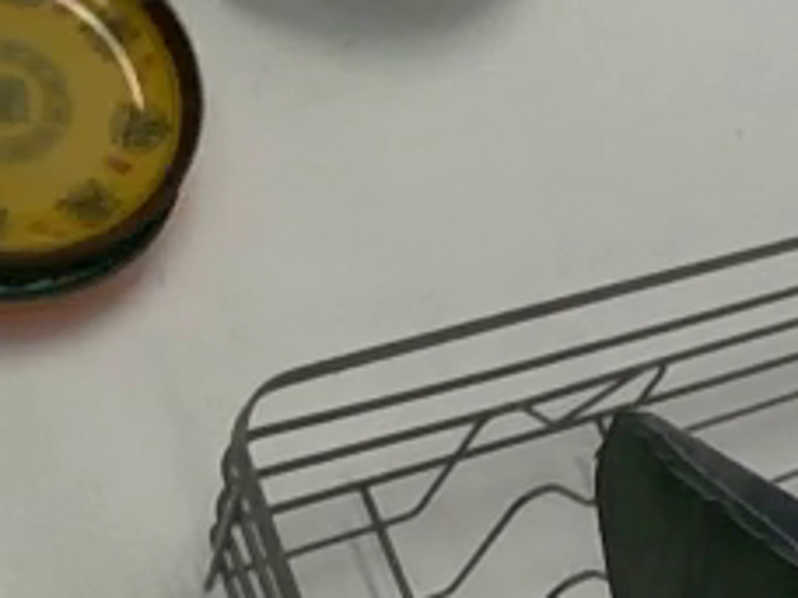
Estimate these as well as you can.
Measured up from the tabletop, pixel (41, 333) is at 0mm.
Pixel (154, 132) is 22mm above the tabletop.
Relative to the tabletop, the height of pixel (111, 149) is 18mm.
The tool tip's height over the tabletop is 317mm.
